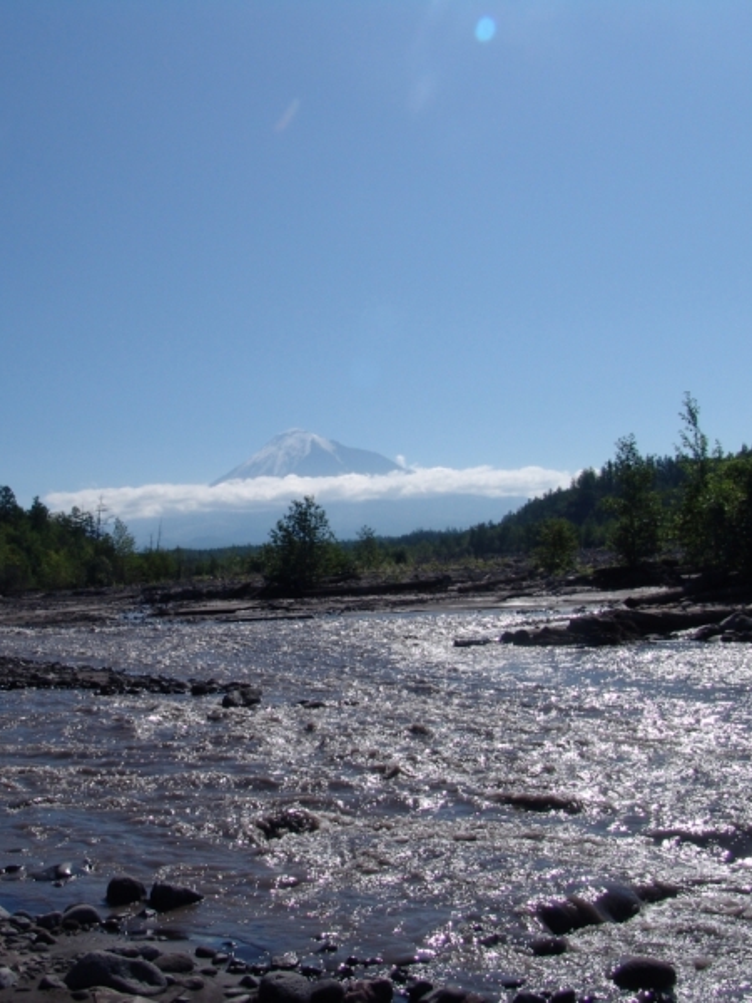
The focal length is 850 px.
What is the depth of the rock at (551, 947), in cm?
714.1
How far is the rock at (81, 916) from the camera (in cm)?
775.0
